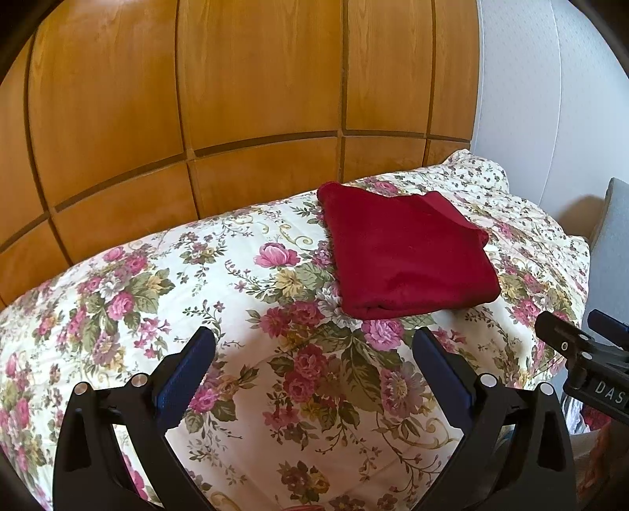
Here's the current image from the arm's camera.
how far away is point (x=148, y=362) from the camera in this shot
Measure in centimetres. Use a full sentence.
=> From the viewpoint of this photo, point (x=148, y=362) is 23 cm away.
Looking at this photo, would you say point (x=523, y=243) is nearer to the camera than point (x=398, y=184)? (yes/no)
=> Yes
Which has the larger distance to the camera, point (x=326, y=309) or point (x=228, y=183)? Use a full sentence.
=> Of point (x=326, y=309) and point (x=228, y=183), the one farther from the camera is point (x=228, y=183).
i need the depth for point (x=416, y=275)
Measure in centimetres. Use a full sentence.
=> In camera coordinates, point (x=416, y=275) has a depth of 27 cm.
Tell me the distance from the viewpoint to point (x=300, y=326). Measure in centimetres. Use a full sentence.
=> The distance between the camera and point (x=300, y=326) comes out to 27 cm.
